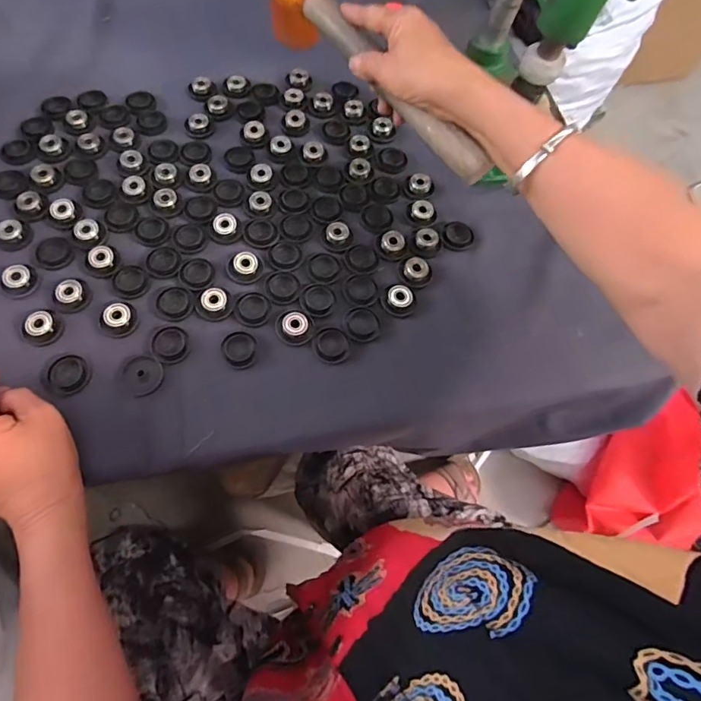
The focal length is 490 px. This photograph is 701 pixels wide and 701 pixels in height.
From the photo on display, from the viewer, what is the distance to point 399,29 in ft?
1.25

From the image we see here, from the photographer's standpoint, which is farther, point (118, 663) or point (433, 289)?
point (433, 289)

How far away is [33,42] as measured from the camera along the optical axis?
520 mm

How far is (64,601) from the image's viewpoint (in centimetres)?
29.9

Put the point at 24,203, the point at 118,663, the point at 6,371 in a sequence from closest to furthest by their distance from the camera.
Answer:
the point at 118,663, the point at 6,371, the point at 24,203

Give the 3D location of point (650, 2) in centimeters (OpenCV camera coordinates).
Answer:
(43.9, -51.6, 73.0)

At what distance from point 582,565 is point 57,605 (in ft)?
0.98

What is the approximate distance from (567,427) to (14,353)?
0.52m

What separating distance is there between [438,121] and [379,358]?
207 millimetres

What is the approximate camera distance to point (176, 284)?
1.394 feet

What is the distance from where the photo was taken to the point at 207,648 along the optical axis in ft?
1.32

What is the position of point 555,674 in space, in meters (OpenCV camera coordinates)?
(0.082, 0.132, 0.226)

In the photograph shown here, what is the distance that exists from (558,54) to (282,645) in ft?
1.92

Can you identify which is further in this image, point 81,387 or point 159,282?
point 159,282

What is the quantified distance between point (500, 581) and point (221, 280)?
308mm

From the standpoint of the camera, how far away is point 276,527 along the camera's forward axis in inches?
31.37

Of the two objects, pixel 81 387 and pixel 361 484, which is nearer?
pixel 81 387

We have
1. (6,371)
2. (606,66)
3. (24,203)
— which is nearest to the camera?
(6,371)

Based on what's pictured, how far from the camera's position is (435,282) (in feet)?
1.54

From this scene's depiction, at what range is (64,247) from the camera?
0.42m

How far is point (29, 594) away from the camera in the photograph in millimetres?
300

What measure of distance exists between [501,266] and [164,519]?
65.5 cm

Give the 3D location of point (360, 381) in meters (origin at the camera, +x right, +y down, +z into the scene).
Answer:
(0.006, 0.025, 0.430)
